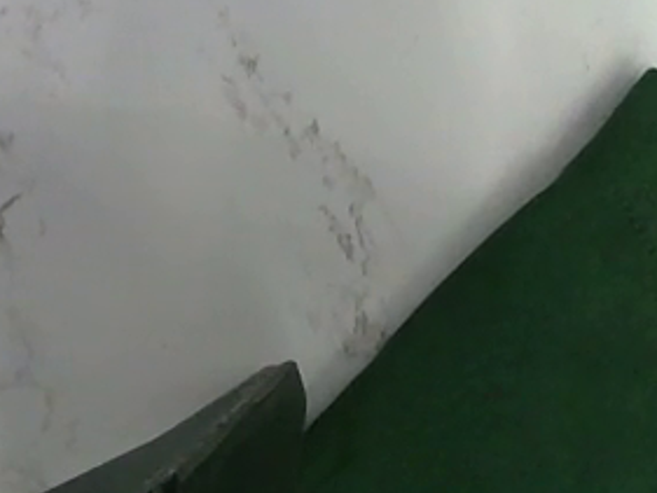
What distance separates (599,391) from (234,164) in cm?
8.1

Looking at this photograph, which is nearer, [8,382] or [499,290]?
[8,382]

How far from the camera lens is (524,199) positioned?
0.169 meters

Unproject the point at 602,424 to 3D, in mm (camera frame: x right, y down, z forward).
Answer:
(53, 35, 172)

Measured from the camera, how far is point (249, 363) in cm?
15.5

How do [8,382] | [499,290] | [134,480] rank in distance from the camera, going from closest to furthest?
[134,480] → [8,382] → [499,290]

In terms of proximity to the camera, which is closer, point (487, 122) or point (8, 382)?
point (8, 382)

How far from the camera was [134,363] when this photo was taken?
0.492 feet

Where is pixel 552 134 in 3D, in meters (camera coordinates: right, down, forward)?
(0.043, -0.021, 0.171)

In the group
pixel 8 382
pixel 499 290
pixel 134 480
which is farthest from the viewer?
pixel 499 290

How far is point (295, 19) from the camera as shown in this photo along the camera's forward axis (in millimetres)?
155

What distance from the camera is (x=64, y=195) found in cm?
14.6

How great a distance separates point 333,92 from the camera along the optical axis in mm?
157

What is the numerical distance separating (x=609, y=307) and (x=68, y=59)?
0.103 m

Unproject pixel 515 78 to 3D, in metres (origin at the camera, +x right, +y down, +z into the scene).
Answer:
(0.035, -0.031, 0.168)

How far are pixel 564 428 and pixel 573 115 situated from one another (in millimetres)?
60

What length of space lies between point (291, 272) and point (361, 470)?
0.119ft

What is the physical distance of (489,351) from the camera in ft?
0.540

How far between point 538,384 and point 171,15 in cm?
9.0

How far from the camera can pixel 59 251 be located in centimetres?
14.6

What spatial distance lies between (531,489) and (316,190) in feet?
0.225

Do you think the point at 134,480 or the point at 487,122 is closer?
the point at 134,480

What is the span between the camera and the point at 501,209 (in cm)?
16.8
